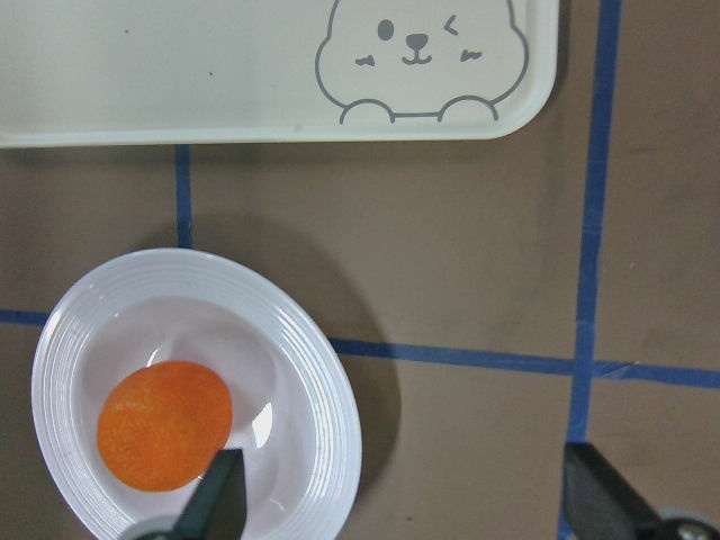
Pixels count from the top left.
Identify whether the plate at (153, 306) is left or right of the gripper in the image. Answer: Left
How far forward must the end effector still travel before its fingertips draw level with the plate at (153, 306)? Write numbers in words. Answer: Sixteen centimetres
in my own camera frame should I move up or down so I'm pointing straight at the plate at (153, 306) Answer: Up
